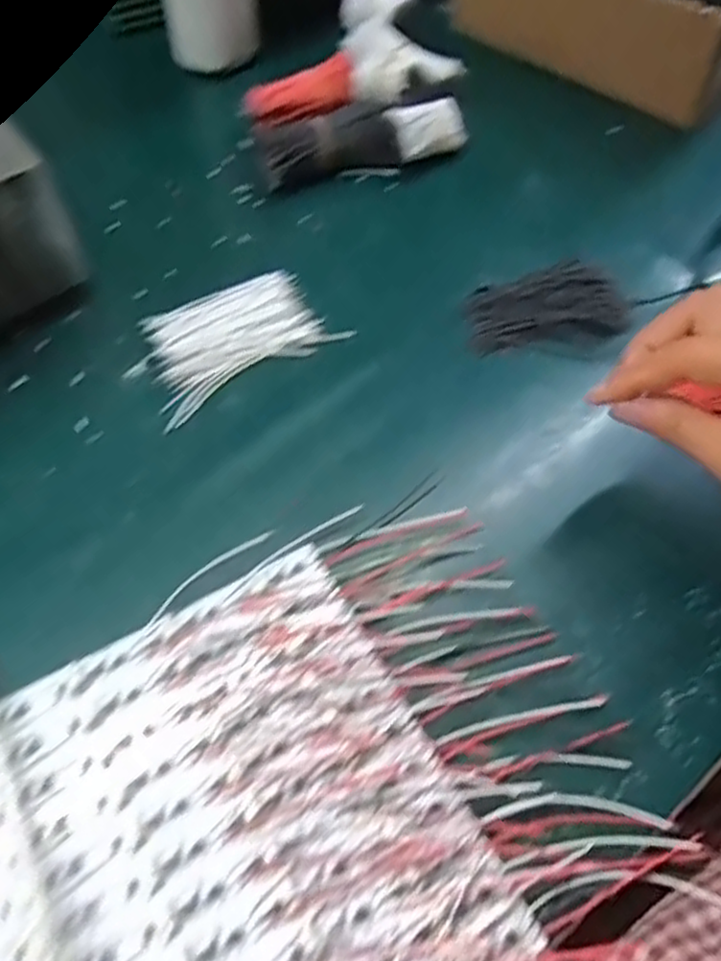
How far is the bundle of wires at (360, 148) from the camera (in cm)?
52.1
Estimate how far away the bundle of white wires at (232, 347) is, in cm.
44.5
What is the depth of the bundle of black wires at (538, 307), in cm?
45.5
